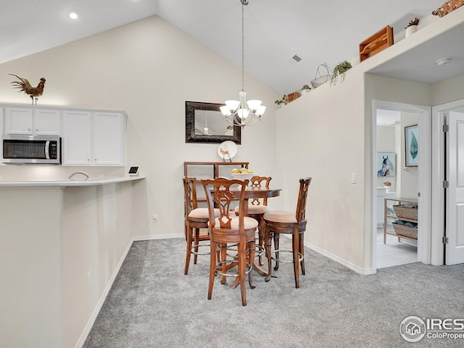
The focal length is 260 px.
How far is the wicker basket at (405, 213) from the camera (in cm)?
396.9
